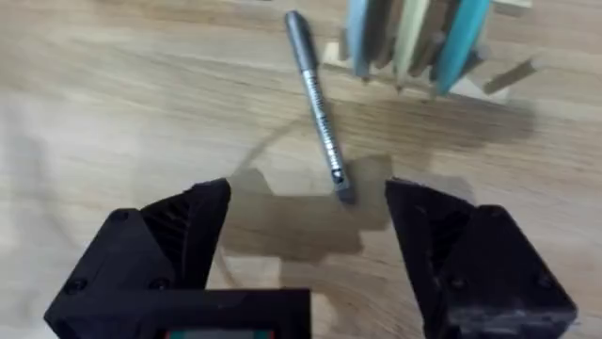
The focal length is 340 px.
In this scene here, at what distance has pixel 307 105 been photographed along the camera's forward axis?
25.7 cm

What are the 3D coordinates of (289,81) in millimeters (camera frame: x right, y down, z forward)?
(-12, -62, 258)

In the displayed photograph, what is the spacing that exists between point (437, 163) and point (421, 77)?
0.062m

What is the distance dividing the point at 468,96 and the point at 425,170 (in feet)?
0.192

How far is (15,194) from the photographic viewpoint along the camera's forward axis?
27.2 centimetres

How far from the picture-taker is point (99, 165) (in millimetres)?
268

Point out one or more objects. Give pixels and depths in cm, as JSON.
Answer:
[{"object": "slim silver-grey pen", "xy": [317, 105], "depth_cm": 24.8}]

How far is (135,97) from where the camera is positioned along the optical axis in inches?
10.48

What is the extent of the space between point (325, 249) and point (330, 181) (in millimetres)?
50

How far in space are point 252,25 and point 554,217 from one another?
0.260 meters

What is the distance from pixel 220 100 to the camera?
0.858 feet

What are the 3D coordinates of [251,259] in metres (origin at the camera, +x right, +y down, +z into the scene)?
(-0.040, 0.071, 0.259)

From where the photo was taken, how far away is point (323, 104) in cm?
25.0

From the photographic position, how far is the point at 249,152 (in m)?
0.259

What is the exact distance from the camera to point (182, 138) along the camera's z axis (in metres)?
0.263

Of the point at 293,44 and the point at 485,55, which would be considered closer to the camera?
the point at 485,55

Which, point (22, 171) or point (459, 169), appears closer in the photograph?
point (459, 169)
